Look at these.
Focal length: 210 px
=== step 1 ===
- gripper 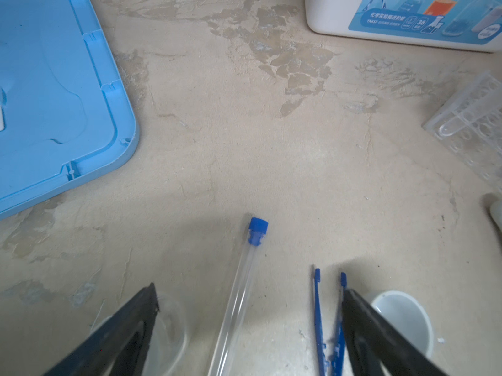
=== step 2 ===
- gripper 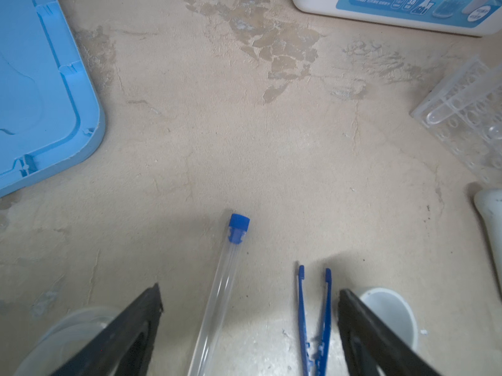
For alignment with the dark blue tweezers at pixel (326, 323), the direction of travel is right.
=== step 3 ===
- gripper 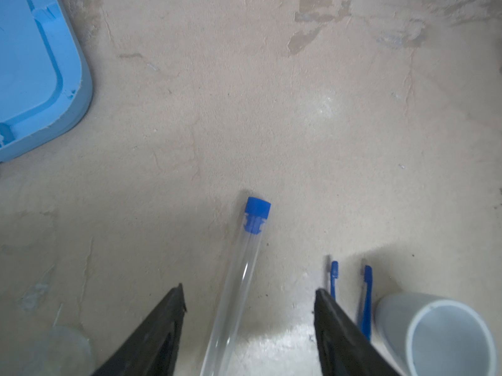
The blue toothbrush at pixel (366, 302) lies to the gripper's right.
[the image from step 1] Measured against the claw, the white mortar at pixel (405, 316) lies right.
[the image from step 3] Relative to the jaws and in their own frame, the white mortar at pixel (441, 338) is 11.0 centimetres right, 4.0 centimetres down and 0.6 centimetres forward.
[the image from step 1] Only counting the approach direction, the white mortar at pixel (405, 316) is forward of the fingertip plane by 3.2 centimetres.
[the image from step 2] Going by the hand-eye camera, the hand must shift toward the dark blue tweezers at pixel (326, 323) down.
